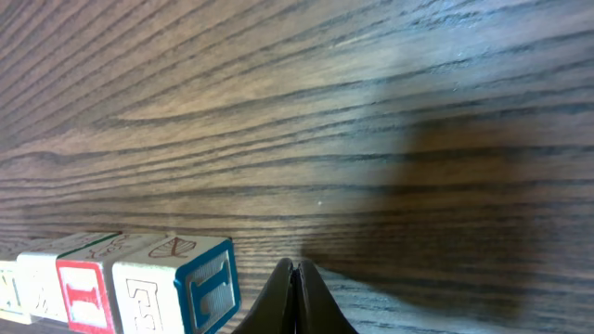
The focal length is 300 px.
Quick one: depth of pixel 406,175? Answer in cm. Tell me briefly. Seen from the camera, pixel 406,175 lies at a depth of 8.9cm.
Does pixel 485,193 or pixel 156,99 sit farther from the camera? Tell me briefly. Ranking pixel 485,193 and pixel 156,99 by depth, the farther comes out as pixel 156,99.
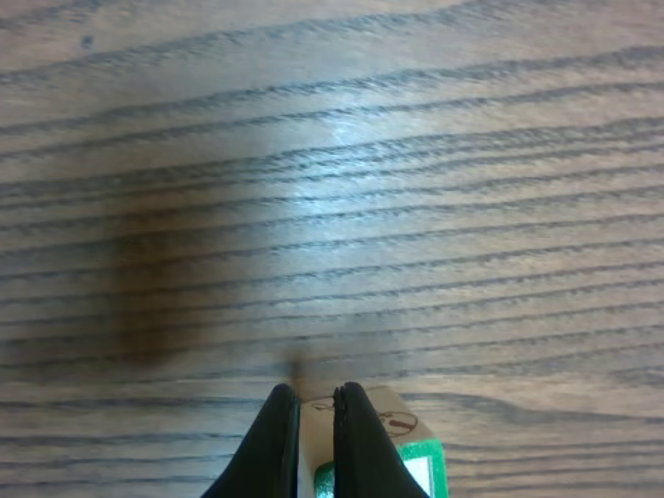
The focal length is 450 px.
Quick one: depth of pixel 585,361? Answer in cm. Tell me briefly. Seen from the camera, pixel 585,361 lies at a depth of 14.3cm.
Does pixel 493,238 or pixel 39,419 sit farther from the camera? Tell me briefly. Ranking pixel 493,238 and pixel 39,419 by depth, the farther comes out as pixel 493,238.
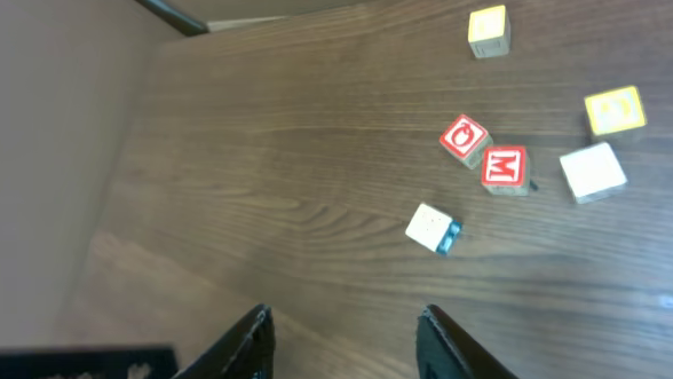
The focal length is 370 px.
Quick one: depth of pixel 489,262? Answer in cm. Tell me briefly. Seen from the camera, pixel 489,262 lies at a depth of 29.7cm.
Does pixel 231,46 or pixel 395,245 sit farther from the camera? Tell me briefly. Ranking pixel 231,46 and pixel 395,245 by depth, the farther comes out as pixel 231,46.
